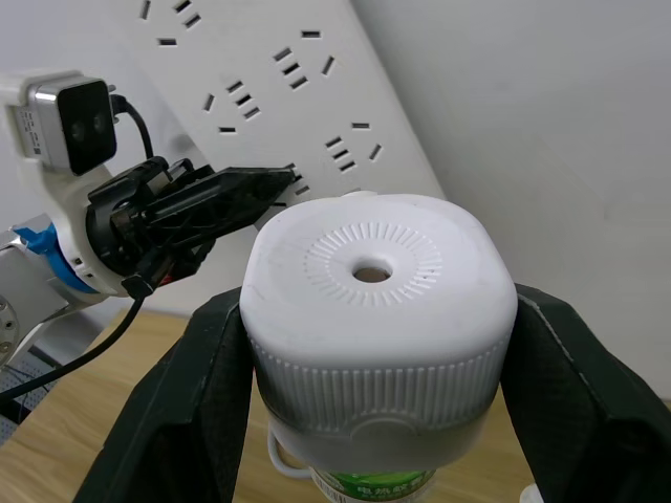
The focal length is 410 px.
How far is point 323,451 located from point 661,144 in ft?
0.66

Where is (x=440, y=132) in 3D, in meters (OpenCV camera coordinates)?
(0.057, -0.065, 0.217)

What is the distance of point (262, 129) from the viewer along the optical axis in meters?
0.20

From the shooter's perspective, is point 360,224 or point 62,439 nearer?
point 360,224

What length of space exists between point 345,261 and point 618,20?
0.509 ft

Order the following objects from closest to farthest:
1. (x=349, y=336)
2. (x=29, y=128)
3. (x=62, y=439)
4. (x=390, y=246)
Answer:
(x=349, y=336)
(x=390, y=246)
(x=29, y=128)
(x=62, y=439)

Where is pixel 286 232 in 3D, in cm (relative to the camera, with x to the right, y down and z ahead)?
(-1.1, -0.5, 9.9)

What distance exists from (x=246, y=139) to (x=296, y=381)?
0.520ft

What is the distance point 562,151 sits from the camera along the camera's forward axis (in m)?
0.20

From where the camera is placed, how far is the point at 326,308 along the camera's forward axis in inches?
2.96

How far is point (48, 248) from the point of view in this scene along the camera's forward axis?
0.681 feet

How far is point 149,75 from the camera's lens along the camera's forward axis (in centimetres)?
19.2

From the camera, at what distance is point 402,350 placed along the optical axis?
0.07 metres

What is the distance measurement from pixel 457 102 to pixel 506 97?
0.02m

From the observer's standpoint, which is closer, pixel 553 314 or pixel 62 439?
pixel 553 314

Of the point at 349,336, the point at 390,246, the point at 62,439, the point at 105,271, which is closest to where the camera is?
the point at 349,336

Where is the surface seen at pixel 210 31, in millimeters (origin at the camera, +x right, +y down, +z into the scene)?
(-54, -98, 177)

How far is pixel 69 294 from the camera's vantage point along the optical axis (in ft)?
0.73

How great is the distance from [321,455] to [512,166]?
0.19m

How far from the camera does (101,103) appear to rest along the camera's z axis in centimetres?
19.8

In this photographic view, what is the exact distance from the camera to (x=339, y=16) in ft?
0.54

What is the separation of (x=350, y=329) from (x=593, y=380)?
3.8 centimetres

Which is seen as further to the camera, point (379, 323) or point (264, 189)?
point (264, 189)
